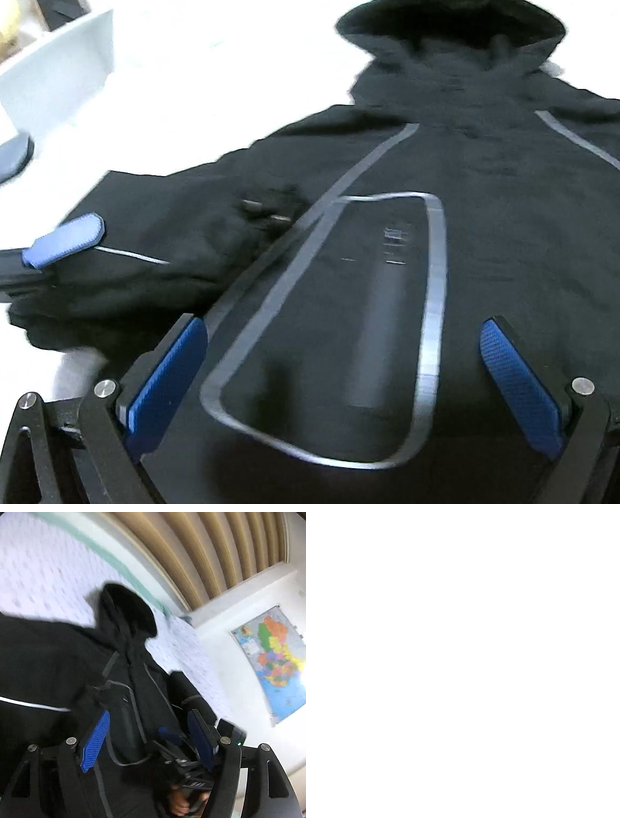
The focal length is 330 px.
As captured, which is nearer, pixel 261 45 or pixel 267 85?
pixel 267 85

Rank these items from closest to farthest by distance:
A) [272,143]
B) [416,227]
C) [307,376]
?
[307,376] < [416,227] < [272,143]

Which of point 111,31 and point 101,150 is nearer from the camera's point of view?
point 101,150

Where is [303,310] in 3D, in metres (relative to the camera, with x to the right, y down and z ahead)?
(-0.004, 0.033, 0.182)

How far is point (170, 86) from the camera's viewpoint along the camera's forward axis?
0.679 metres

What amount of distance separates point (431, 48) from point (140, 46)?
1046 mm

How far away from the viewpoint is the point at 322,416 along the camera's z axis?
0.138 meters

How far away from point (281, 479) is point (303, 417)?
0.108ft

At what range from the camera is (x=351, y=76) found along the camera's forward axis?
1.325 ft

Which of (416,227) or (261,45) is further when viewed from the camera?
(261,45)

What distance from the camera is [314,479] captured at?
0.389 ft

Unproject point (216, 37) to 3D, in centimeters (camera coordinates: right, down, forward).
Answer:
(-28.4, -58.7, 74.9)

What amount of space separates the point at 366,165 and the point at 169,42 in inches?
39.42

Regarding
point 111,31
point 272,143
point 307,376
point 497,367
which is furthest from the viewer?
point 111,31

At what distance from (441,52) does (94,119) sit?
0.925m

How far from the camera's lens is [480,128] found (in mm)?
217

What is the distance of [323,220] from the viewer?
0.220 metres

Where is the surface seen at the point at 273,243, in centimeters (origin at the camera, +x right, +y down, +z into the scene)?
(-2.5, -0.6, 22.3)

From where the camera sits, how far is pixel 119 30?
821 millimetres

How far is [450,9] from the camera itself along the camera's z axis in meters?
0.277

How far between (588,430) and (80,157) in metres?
0.925

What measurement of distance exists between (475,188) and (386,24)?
0.860ft

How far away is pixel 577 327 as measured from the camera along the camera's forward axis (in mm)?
113
